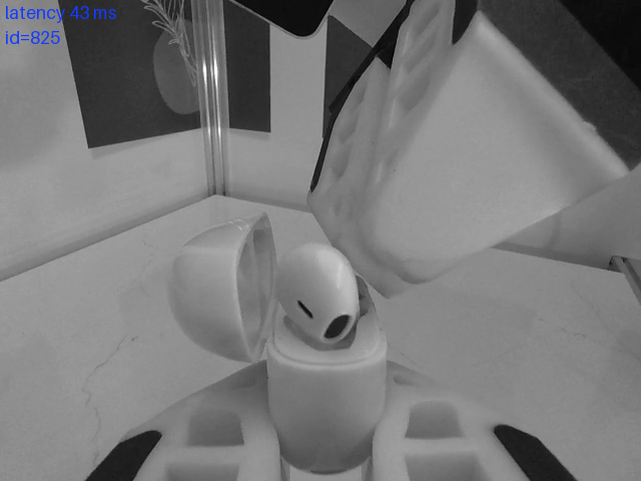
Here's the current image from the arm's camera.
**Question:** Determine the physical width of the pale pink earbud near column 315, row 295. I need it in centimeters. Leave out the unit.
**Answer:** 1.4

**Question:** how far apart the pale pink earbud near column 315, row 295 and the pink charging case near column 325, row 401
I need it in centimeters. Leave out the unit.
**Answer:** 1.6

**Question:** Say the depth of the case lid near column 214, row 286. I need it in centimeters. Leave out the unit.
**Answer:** 6.1

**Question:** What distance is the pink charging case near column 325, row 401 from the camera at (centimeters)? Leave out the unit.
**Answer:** 5.9

